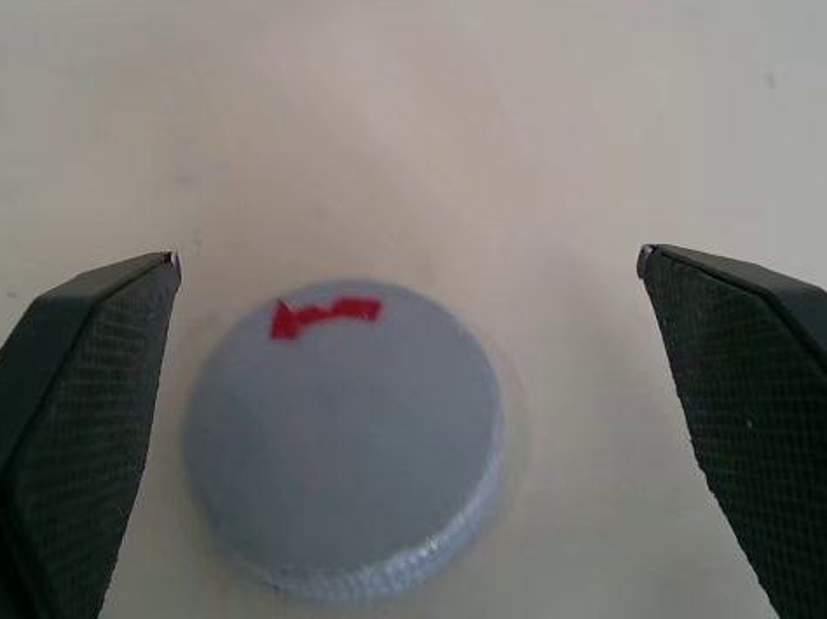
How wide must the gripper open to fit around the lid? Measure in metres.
0.047
